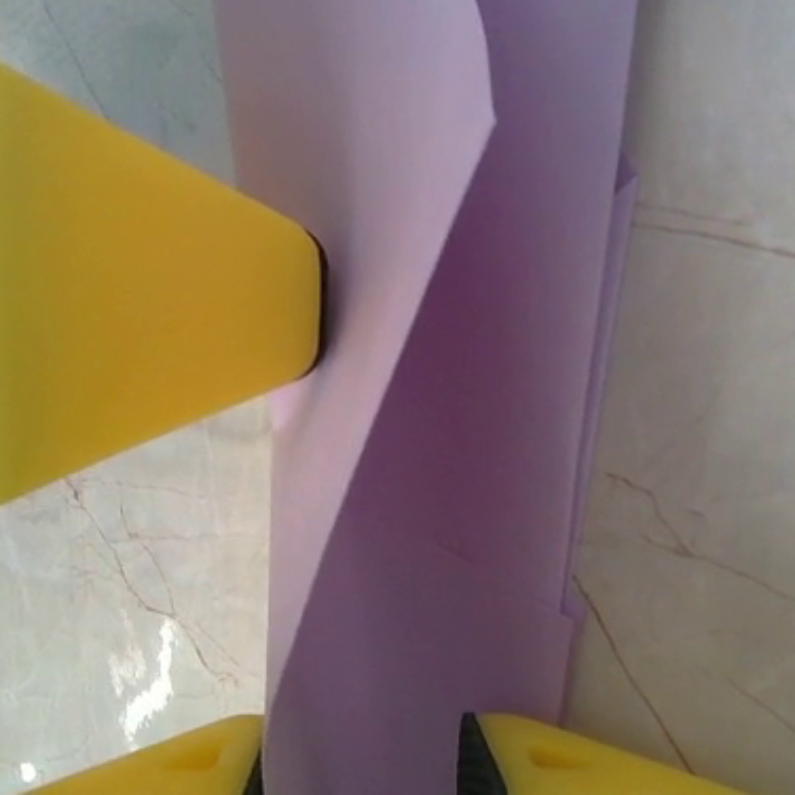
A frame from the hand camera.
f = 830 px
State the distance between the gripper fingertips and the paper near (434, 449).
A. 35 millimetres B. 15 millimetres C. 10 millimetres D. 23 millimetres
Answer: A
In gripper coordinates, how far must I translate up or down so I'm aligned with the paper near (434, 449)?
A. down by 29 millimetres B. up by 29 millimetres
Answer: B
